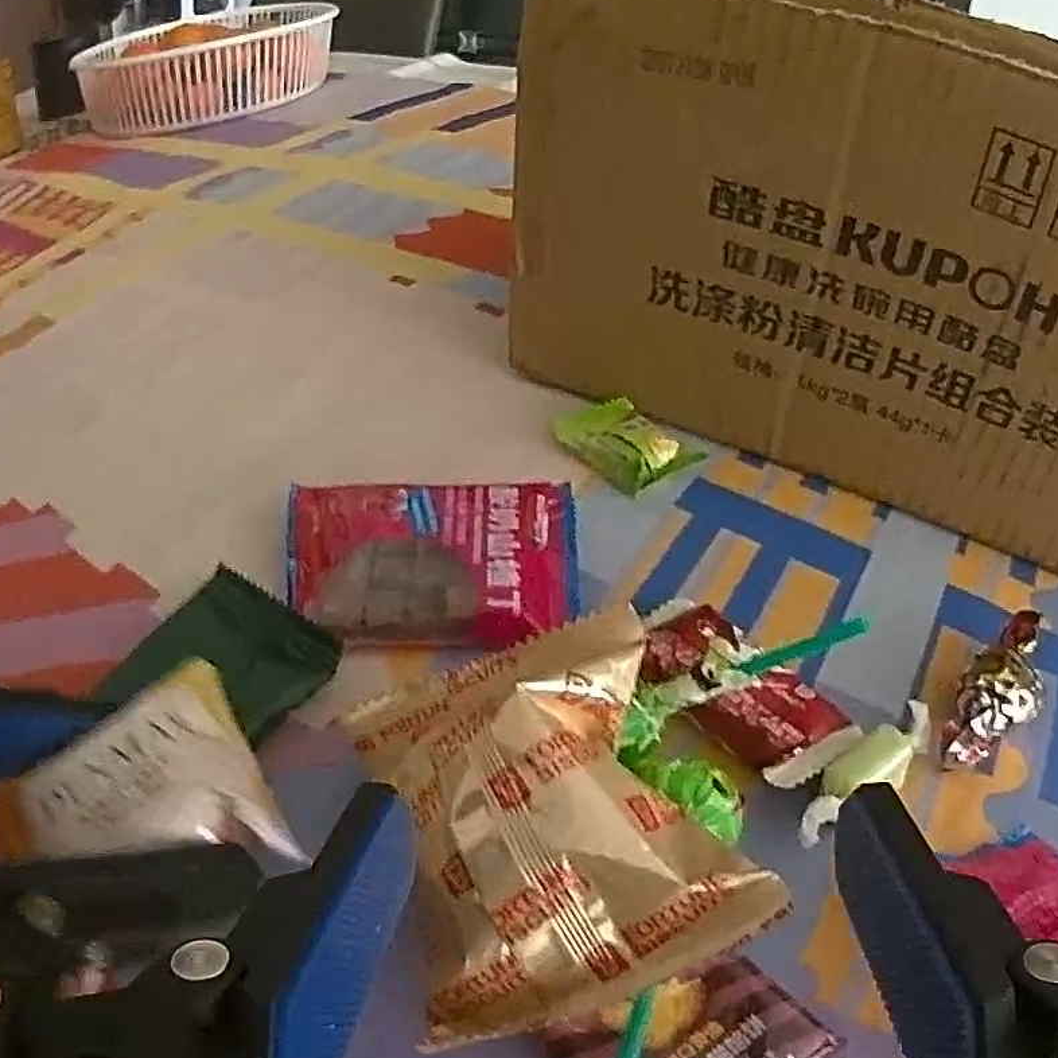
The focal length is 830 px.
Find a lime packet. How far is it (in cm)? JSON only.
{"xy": [625, 442], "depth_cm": 25.6}
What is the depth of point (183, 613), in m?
0.199
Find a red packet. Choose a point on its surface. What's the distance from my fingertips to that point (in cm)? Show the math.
Where the fingertips would meet: pixel (632, 801), depth: about 12.9 cm
Red packet: pixel (431, 556), depth: about 21.2 cm
Ahead = object depth - fingertip depth = 21.2 - 12.9 = 8.3 cm
Right of the fingertips: about -5.1 cm
Down from the fingertips: about -4.1 cm
Total distance = sqrt(ahead^2 + right^2 + down^2) = sqrt(8.3^2 + (-5.1)^2 + (-4.1)^2) = 10.6 cm
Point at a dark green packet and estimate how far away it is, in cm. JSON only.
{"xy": [236, 650], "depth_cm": 19.1}
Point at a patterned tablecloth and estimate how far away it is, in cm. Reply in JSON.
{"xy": [142, 347], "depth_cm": 30.2}
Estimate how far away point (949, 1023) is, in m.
0.063
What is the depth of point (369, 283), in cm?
34.6
